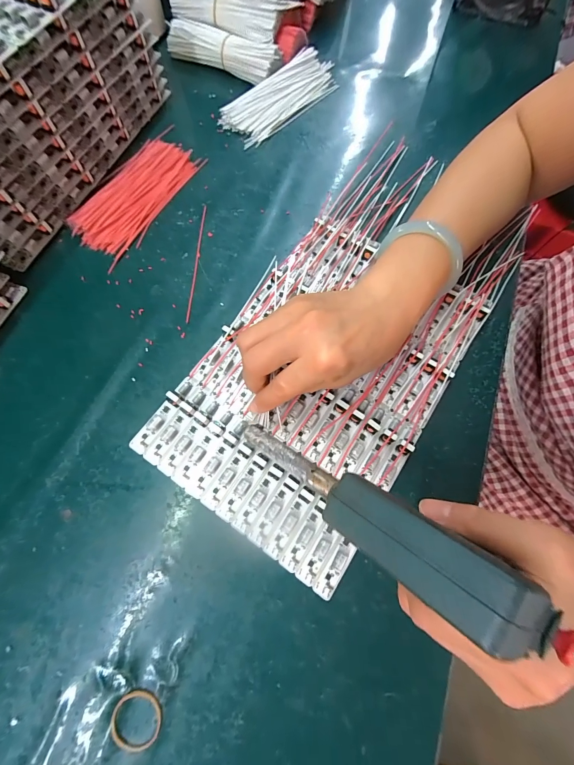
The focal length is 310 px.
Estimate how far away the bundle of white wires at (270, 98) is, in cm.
38.3
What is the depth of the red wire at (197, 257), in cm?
31.5
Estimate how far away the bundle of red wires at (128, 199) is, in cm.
33.7
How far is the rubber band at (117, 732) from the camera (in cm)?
19.8
